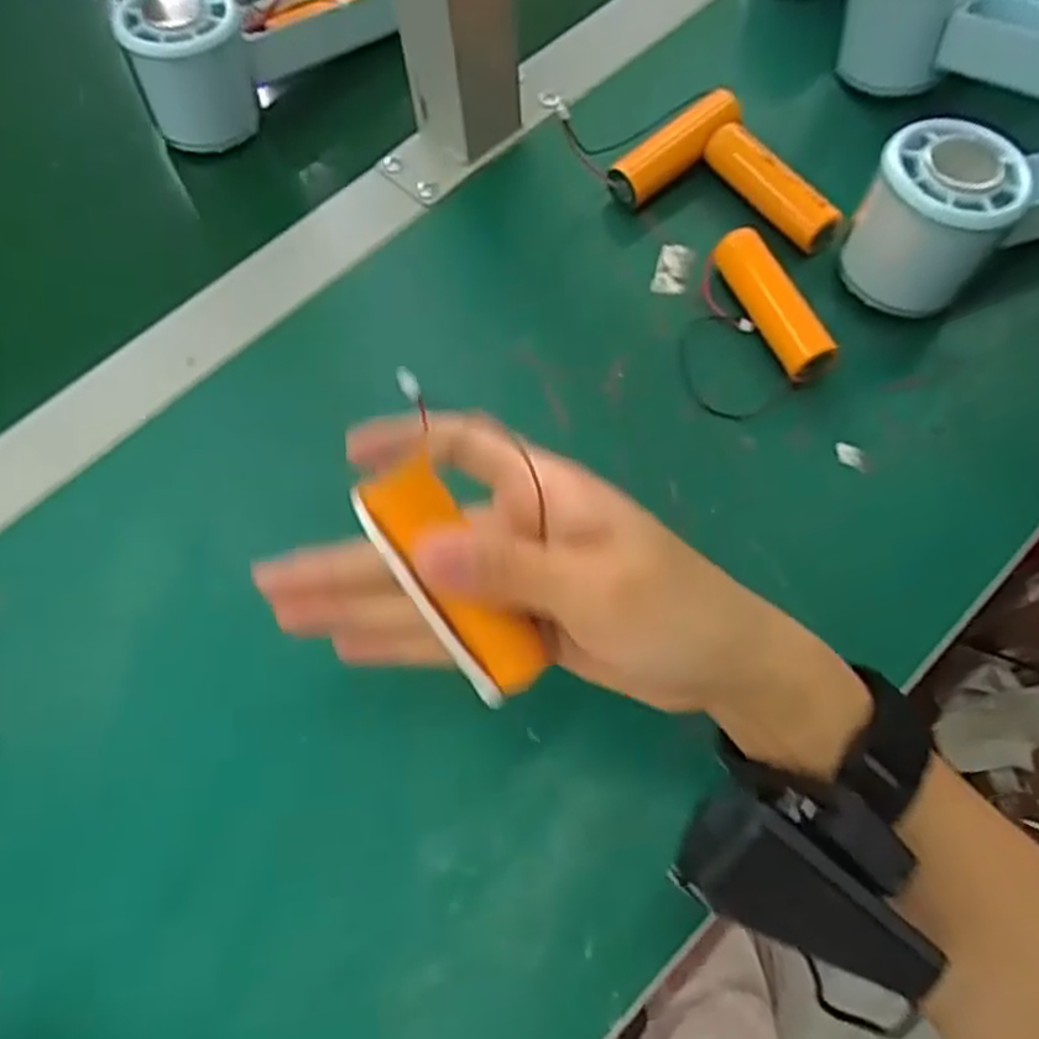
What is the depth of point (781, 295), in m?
0.360
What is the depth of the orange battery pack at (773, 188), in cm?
39.5
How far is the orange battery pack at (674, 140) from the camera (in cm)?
41.1
